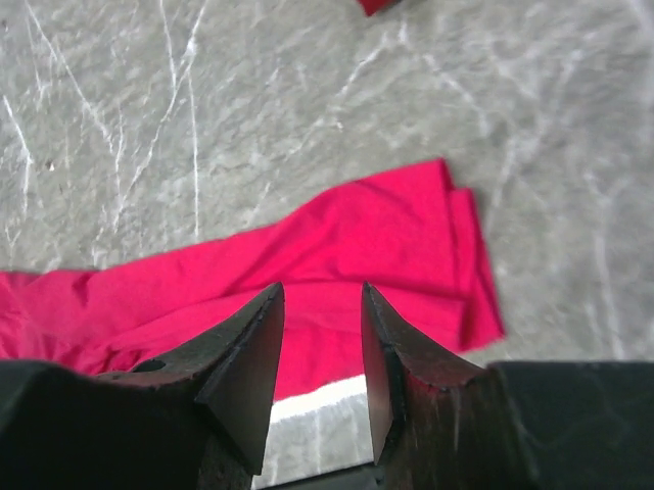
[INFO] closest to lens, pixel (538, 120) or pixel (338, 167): pixel (538, 120)
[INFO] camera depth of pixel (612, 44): 28.2 cm
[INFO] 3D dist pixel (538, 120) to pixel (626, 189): 7.8 cm
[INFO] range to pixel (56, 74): 46.9 cm
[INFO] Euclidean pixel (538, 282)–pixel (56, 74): 56.0 cm
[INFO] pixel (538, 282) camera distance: 30.1 cm
